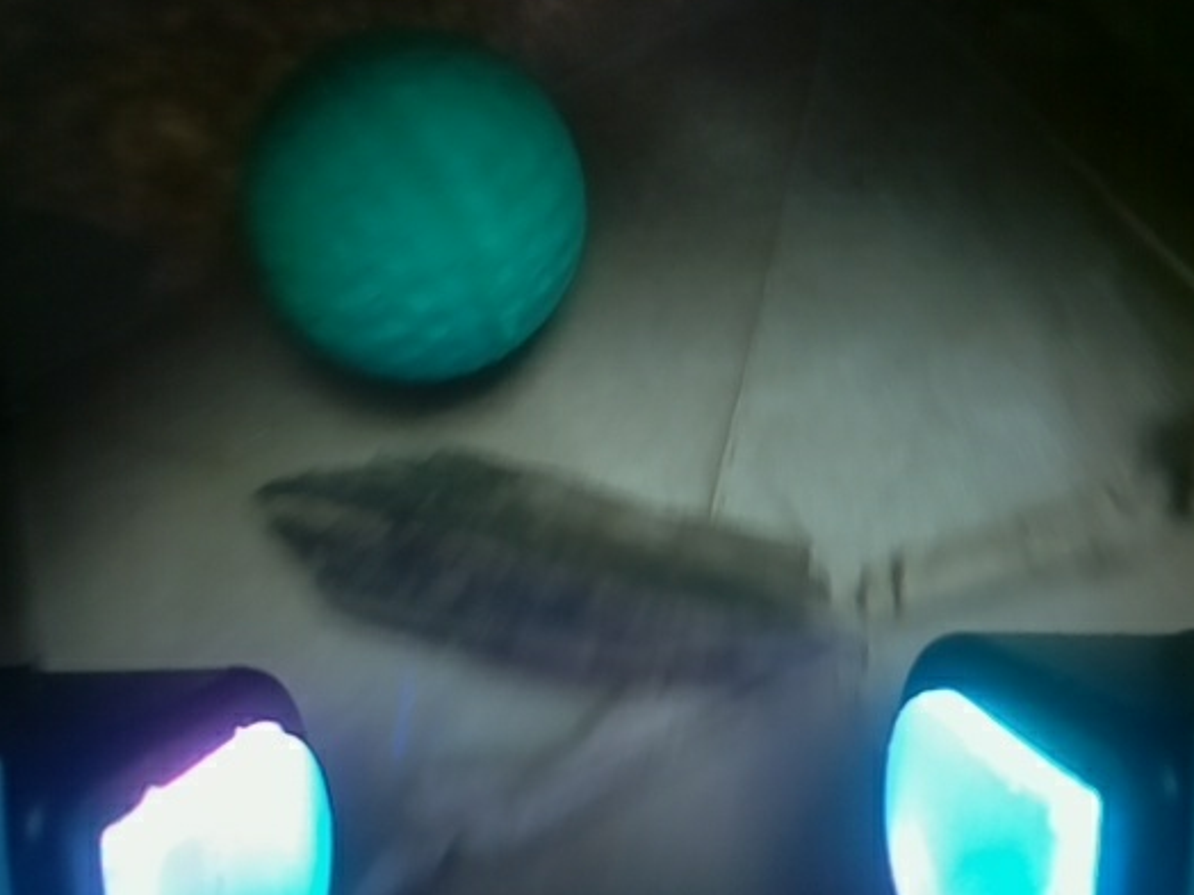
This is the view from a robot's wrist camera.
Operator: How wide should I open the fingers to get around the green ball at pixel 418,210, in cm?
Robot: 3.7 centimetres
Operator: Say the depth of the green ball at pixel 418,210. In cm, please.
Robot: 7.5 centimetres
